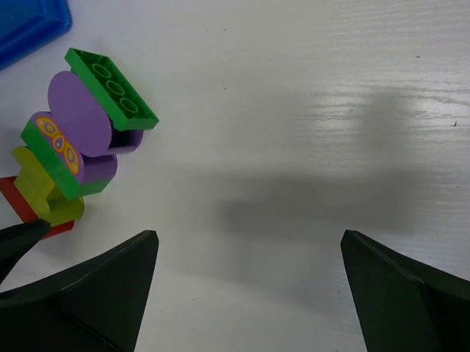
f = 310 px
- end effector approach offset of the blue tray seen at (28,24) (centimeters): 16
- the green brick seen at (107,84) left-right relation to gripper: left
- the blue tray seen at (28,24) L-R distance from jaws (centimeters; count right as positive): -16
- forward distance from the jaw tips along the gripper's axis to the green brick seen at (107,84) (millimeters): 111
